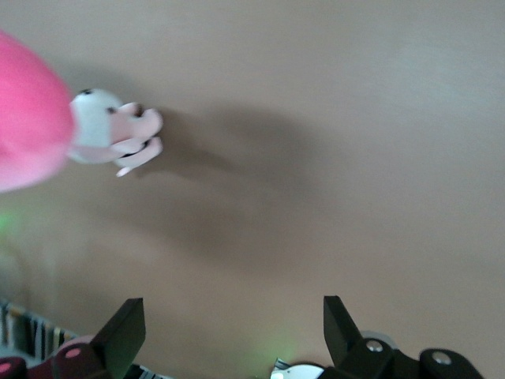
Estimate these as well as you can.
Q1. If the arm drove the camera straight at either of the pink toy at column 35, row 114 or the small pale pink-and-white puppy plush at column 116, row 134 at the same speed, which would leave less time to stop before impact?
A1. The pink toy.

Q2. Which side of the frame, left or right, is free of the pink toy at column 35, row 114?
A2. Right.

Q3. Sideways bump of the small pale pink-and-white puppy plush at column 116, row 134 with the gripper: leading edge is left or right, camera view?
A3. Left.

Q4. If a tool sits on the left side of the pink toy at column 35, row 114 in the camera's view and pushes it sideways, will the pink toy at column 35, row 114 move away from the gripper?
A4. No.

